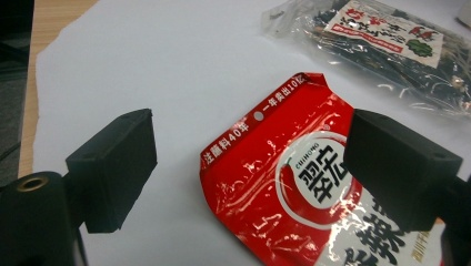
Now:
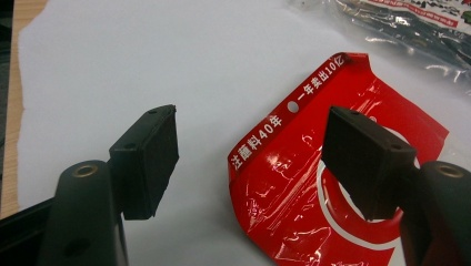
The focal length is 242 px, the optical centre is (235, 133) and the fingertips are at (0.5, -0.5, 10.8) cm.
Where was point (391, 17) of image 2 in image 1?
[348, 43]
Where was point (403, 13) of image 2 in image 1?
[358, 41]
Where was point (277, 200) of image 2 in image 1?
[241, 189]
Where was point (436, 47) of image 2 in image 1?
[384, 68]
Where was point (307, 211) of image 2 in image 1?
[266, 198]
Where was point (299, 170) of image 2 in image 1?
[262, 167]
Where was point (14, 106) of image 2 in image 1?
[29, 116]
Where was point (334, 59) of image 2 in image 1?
[296, 77]
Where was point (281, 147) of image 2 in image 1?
[247, 148]
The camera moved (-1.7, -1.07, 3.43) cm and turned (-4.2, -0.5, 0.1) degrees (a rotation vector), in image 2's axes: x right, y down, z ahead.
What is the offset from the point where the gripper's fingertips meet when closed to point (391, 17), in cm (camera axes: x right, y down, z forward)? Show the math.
Same point in image 1: (348, 43)
Lens distortion: small
With the camera's turn undone = (348, 43) rotated by (4.2, 0.5, -0.1) degrees = (354, 22)
Parallax in x = 354 - 391 = -37 px
Pixels from centre = 354 - 235 = 119 px
Depth = (focal length * move right - pixels from centre * move ahead) / parallax = (242 * (-1.7) - 119 * 3.43) / (-37) = (-411.4 - 408.17) / (-37) = -819.57 / (-37) = 22.2 cm
Right of the camera: about 14.5 cm
Down from the camera: about -10.8 cm
From the fingertips = (right, down, depth) - fingertips = (14.5, -10.8, 22.2) - (0.5, -0.5, 10.8) = (14.0, -10.3, 11.4) cm
Is that point where the fingertips would close? no
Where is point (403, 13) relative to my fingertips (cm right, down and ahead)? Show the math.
Same point in image 1: (358, 41)
Lens distortion: small
With the camera's turn undone = (358, 41) rotated by (4.2, 0.5, -0.1) degrees = (364, 19)
Parallax in x = 364 - 403 = -39 px
Pixels from centre = 364 - 235 = 129 px
Depth = (focal length * move right - pixels from centre * move ahead) / parallax = (242 * (-1.7) - 129 * 3.43) / (-39) = (-411.4 - 442.47) / (-39) = -853.87 / (-39) = 21.9 cm
Right of the camera: about 15.4 cm
Down from the camera: about -11.0 cm
From the fingertips = (right, down, depth) - fingertips = (15.4, -11.0, 21.9) - (0.5, -0.5, 10.8) = (14.9, -10.5, 11.1) cm
Is that point where the fingertips would close? no
